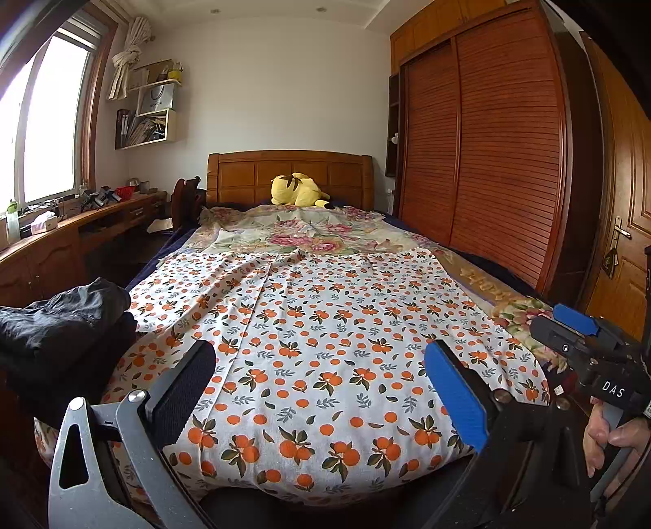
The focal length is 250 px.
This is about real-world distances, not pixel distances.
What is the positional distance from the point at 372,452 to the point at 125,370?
1.594 ft

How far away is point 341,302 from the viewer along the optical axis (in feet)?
2.373

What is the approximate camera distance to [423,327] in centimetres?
60.4

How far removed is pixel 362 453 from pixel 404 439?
0.227ft

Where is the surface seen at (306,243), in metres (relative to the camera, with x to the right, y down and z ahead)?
(-0.065, -0.152, 1.245)

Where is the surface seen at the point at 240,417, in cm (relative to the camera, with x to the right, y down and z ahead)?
(-12.1, 22.1, 32.6)

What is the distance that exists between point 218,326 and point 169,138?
191.1 cm

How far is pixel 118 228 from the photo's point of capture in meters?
1.196

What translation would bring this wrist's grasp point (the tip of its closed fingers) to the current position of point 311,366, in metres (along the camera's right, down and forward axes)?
(-0.014, 0.148, 0.343)

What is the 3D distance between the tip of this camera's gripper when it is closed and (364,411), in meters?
0.301

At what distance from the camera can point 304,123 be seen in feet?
6.324

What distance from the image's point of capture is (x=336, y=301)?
72.9cm

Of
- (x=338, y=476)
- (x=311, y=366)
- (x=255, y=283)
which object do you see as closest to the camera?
(x=338, y=476)

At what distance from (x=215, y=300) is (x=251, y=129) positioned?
1.806 metres

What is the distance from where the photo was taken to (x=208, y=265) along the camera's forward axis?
93.7 centimetres

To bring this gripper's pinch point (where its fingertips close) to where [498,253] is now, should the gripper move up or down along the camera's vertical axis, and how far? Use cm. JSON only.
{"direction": "up", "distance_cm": 12.8}

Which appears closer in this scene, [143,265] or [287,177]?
[143,265]

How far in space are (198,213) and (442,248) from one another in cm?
157.3

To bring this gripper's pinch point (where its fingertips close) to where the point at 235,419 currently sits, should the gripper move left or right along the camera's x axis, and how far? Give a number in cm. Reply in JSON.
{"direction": "left", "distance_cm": 12.7}

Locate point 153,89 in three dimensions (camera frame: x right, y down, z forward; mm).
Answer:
(-1405, -1560, 1327)

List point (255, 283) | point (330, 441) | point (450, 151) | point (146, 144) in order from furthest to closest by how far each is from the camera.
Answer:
point (146, 144), point (450, 151), point (255, 283), point (330, 441)

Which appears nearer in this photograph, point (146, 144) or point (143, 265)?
point (143, 265)

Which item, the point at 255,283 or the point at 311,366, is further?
the point at 255,283

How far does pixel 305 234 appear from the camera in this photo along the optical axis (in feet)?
4.570

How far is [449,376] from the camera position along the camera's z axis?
0.286 feet

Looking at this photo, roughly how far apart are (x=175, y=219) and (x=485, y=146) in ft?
5.711

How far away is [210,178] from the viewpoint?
1871 mm
